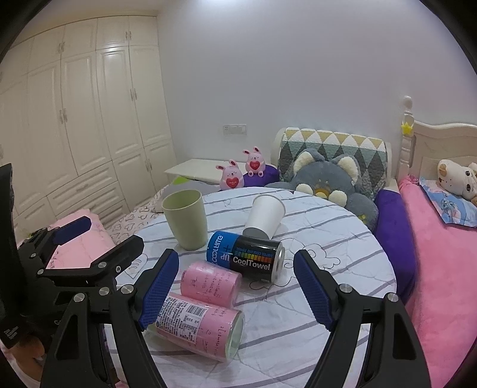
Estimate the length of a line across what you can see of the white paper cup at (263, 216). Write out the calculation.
Physical size ≈ 6.0 cm
Opposite edges: (249, 212), (279, 222)
Size in pixels = √((279 - 249)² + (222 - 212)²) = 32 px
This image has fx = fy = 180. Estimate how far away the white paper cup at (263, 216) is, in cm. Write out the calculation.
Depth = focal length · physical size / size in pixels = 180 · 6.0 / 32 = 33.8 cm
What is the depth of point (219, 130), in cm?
154.0
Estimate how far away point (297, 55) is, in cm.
83.5
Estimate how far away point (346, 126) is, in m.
0.91
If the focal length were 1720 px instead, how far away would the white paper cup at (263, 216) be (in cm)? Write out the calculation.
Depth = focal length · physical size / size in pixels = 1720 · 6.0 / 32 = 322.5 cm
